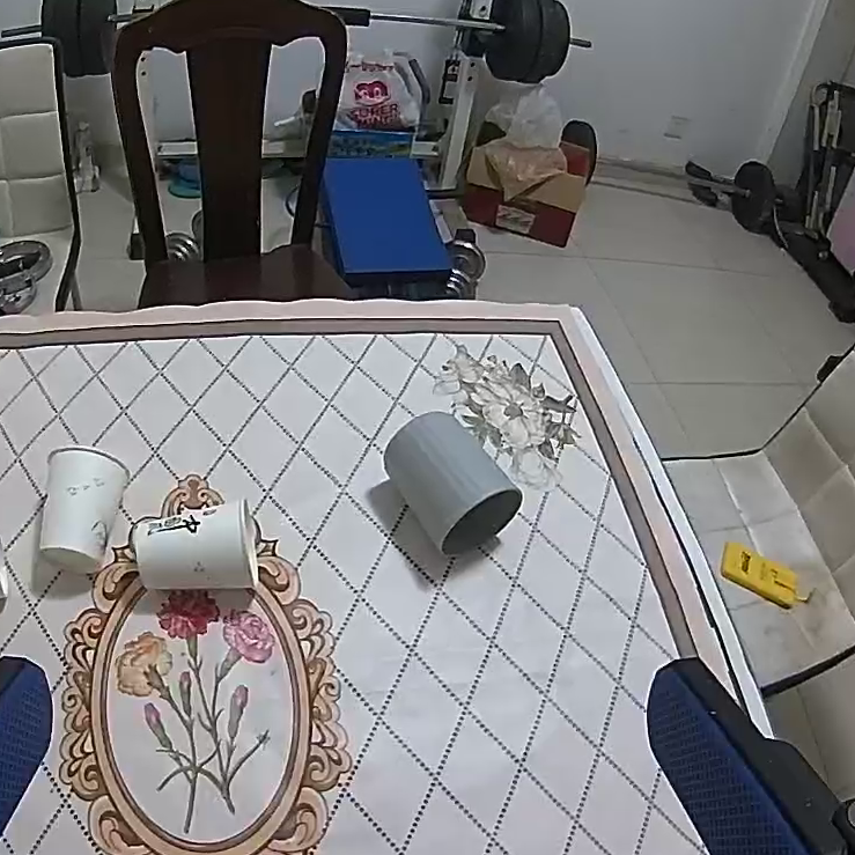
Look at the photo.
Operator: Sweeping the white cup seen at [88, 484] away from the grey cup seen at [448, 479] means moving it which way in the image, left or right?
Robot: left
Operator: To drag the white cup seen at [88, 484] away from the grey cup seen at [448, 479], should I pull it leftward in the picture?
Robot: yes
